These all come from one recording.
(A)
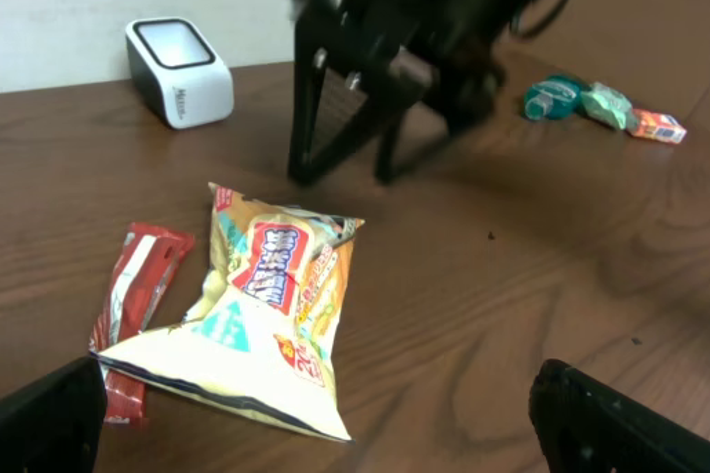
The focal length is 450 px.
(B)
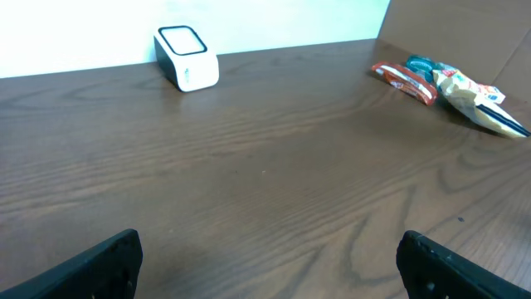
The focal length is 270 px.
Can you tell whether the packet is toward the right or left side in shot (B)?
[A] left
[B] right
B

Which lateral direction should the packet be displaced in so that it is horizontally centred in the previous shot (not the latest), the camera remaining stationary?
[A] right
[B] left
A

